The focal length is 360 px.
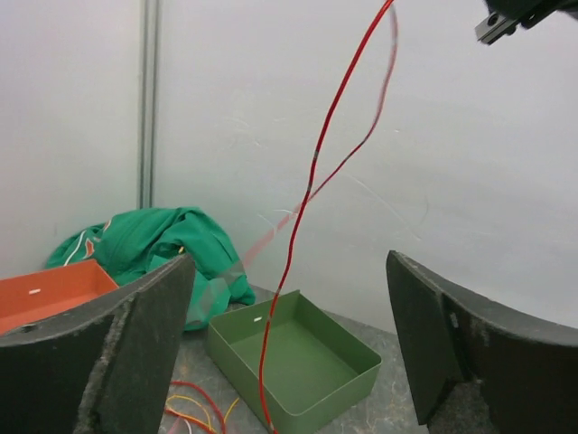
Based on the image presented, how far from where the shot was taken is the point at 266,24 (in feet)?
2.133

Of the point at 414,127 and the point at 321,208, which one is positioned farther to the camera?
the point at 321,208

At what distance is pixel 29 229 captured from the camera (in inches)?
24.04

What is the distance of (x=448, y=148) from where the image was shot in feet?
1.966

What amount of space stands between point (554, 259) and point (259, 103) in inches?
23.43

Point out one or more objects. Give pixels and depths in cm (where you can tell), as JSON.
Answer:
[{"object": "off-white wall", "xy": [470, 181], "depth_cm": 60.1}, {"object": "red cable", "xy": [312, 173]}]

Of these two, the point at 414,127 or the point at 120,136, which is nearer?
the point at 414,127

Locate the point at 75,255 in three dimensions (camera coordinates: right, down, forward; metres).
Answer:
(-0.400, 0.067, 0.641)

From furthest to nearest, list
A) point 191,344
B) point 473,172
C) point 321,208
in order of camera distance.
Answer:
1. point 321,208
2. point 473,172
3. point 191,344

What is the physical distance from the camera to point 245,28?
665mm

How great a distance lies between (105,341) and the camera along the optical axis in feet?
0.259

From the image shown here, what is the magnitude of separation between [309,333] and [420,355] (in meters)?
0.542

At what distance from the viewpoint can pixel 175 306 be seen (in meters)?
0.124

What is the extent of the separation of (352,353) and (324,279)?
0.677 feet

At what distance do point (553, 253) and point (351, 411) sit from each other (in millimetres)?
424

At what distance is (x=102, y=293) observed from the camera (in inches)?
23.58

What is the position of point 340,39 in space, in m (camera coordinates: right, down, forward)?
(0.080, -0.313, 0.614)

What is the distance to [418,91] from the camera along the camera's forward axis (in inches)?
23.32
